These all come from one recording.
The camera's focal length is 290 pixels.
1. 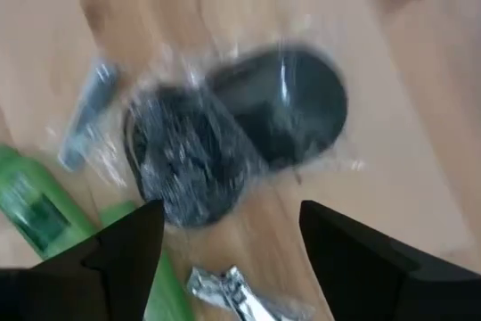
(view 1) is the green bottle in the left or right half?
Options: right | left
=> left
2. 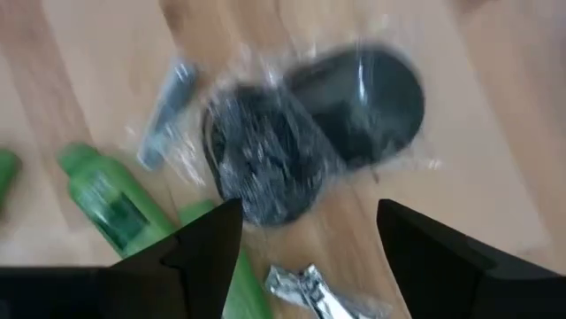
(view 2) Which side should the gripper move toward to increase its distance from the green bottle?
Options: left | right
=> right
